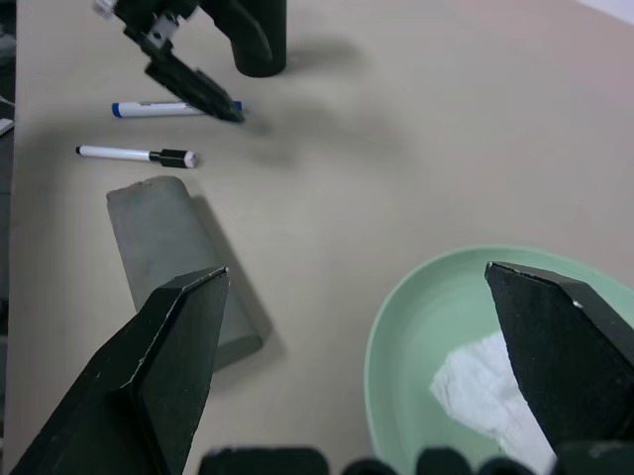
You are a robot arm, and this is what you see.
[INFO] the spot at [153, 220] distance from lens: 274 mm
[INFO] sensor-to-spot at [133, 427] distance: 61 mm
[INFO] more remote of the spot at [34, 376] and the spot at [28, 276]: the spot at [28, 276]
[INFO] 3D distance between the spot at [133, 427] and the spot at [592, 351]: 76 mm
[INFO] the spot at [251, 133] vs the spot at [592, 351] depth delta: 312 mm
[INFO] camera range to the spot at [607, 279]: 229 mm
